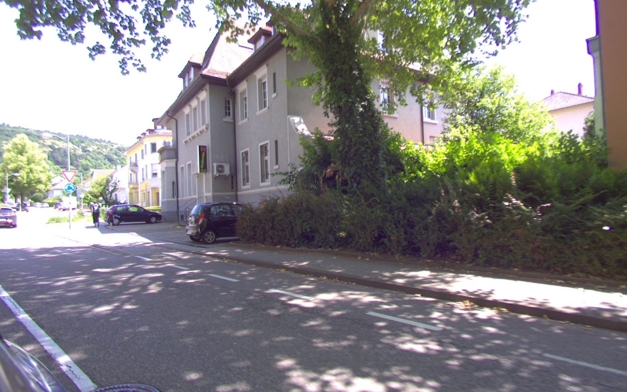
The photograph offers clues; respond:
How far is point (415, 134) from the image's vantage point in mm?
21002

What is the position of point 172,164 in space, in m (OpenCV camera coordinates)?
(-10.87, -2.34, 27.49)

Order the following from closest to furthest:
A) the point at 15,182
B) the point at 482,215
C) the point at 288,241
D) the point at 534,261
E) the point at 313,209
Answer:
the point at 534,261
the point at 482,215
the point at 313,209
the point at 288,241
the point at 15,182

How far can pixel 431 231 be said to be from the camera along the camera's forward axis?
765 cm

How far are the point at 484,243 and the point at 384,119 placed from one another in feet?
12.9

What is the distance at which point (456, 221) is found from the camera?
697 cm

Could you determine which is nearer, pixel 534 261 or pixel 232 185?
pixel 534 261

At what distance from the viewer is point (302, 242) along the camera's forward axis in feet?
32.2

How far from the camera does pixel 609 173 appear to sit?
273 inches

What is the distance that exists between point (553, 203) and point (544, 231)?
3.11 feet

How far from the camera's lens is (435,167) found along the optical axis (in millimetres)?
11514

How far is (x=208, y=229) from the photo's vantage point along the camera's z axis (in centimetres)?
1311

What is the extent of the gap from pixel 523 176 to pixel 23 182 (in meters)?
74.6

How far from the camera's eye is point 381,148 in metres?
8.88

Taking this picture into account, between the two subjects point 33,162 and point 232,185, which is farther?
point 33,162

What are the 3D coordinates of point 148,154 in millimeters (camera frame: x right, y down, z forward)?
(-24158, -5864, 51917)

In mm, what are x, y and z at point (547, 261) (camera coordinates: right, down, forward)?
(4038, 1092, 6037)

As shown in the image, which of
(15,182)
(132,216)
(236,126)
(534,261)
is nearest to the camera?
(534,261)

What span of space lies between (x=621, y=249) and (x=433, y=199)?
10.5 ft

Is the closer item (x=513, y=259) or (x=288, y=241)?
(x=513, y=259)

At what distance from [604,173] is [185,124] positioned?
23960mm

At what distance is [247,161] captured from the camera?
2067 cm

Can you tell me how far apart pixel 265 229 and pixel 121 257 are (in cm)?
426
